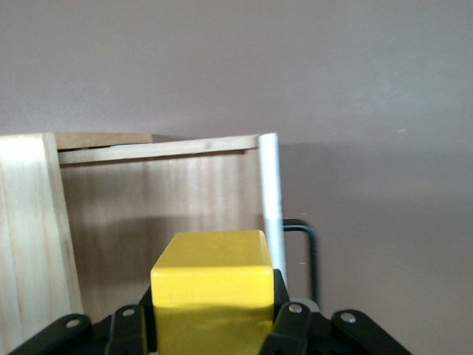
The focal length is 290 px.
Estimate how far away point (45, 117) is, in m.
0.376
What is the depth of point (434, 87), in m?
0.352
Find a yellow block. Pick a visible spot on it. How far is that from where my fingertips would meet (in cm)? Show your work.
Where the fingertips would meet: at (219, 282), depth ≈ 16.4 cm
Yellow block: at (214, 285), depth ≈ 11.4 cm
Forward = object depth - fingertip depth = 11.4 - 16.4 = -5.0 cm
Right of the fingertips ≈ 0.1 cm
Down from the fingertips ≈ -1.7 cm
Distance = sqrt(forward^2 + right^2 + down^2) = sqrt((-5.0)^2 + 0.1^2 + (-1.7)^2) = 5.3 cm
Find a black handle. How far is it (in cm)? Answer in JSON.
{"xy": [311, 255], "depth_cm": 24.3}
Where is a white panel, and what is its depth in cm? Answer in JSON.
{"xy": [269, 200], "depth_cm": 19.3}
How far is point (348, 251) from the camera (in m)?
0.389
